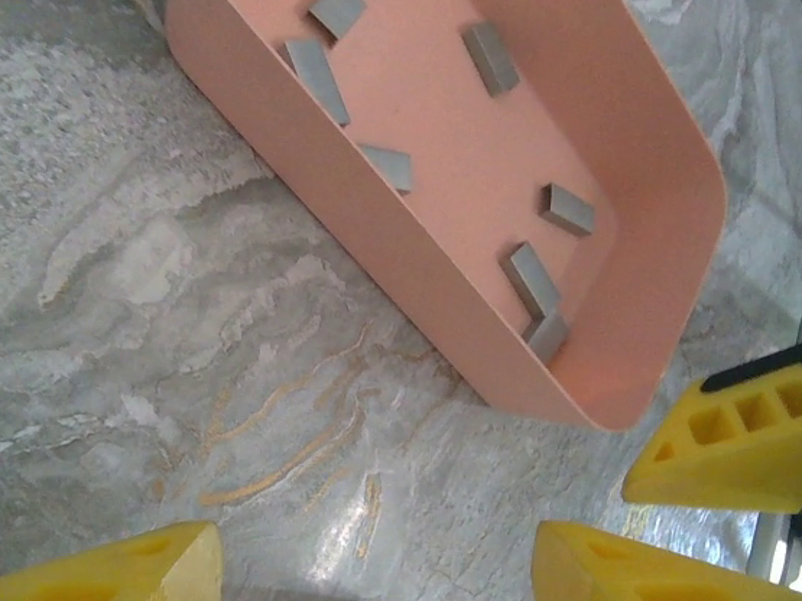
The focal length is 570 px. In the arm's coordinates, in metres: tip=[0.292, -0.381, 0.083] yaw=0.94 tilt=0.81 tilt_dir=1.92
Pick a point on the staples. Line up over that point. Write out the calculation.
Staples: at (321, 80)
Spot straight below the gripper: (252, 517)
Offset right in the image: about 0.012 m
Offset up in the image: about 0.125 m
Image right, in the arm's axes = (cos(yaw), sin(yaw)) = (cos(0.94), sin(0.94)) = (0.590, 0.808)
Image up, in the arm's axes = (-sin(yaw), cos(yaw)) = (-0.808, 0.590)
Move = offset right * image right + offset up * image up = 0.012 * (0.590, 0.808) + 0.125 * (-0.808, 0.590) = (-0.094, 0.083) m
New position = tip + move = (0.292, -0.381) + (-0.094, 0.083) = (0.198, -0.298) m
Length of the move = sqrt((-0.094)^2 + 0.083^2) = 0.125 m
Already lined up (within 0.02 m)? 0.125 >= 0.02, so no
